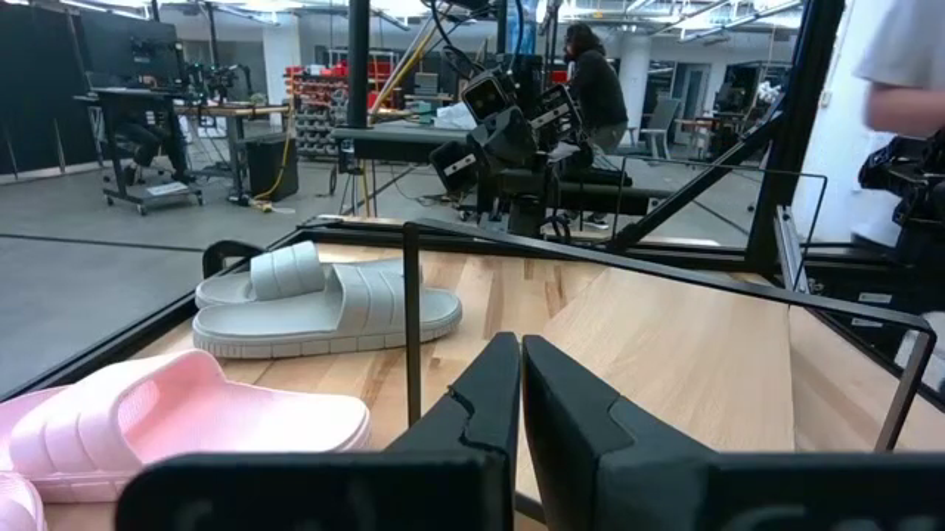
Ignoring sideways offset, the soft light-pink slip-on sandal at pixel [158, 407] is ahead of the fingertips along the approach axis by 15.0 centimetres.
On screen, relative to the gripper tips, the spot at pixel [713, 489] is lower.
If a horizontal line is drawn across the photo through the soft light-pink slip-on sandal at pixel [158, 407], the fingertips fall above it.
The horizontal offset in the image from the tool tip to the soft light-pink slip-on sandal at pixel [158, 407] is 20.8 centimetres left.
